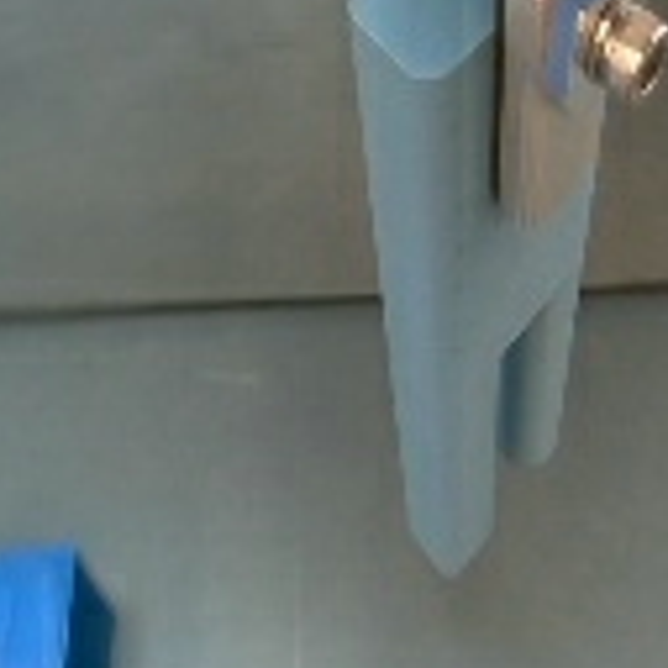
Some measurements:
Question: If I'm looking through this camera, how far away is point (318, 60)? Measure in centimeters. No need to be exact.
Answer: 36 cm.

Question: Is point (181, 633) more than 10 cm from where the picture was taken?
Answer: Yes.

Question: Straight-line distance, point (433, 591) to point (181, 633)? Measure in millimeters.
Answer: 100 mm.

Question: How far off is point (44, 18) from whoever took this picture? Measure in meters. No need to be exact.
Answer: 0.36 m.

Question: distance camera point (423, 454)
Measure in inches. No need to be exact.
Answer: 8 in.

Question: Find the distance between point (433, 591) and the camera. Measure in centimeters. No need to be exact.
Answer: 34 cm.

